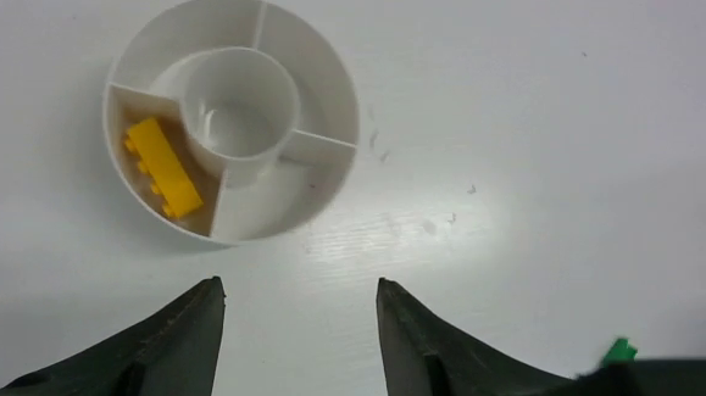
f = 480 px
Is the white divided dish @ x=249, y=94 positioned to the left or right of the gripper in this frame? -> Left
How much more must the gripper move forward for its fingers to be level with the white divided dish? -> ~178 mm
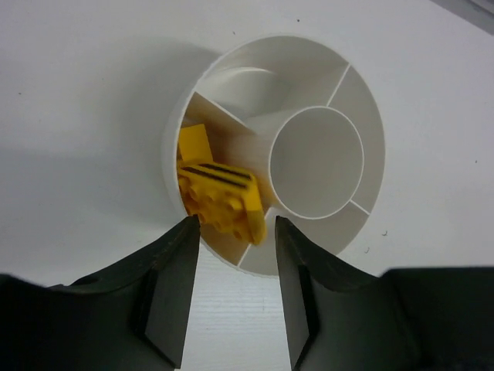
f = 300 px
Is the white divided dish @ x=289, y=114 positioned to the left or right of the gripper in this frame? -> Right
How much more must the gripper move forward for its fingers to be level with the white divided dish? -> ~48 mm
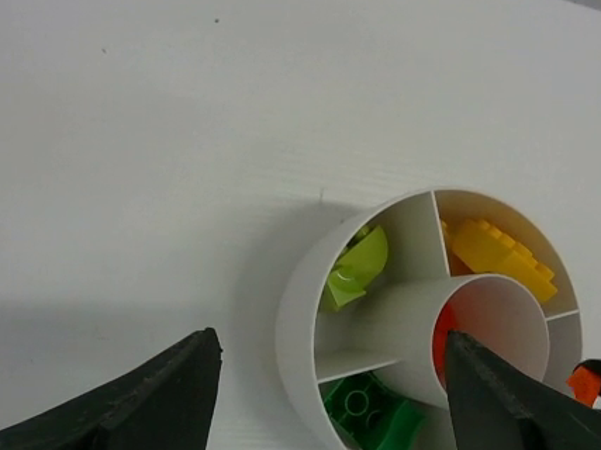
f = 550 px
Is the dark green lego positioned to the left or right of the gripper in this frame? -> Right
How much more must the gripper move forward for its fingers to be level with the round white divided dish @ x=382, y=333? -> ~70 mm
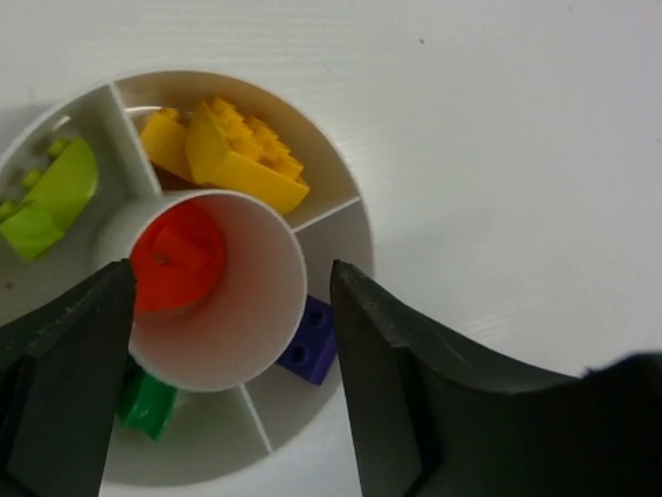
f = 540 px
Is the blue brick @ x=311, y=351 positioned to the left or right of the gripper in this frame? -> Right
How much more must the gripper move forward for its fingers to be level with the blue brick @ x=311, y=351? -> ~12 mm
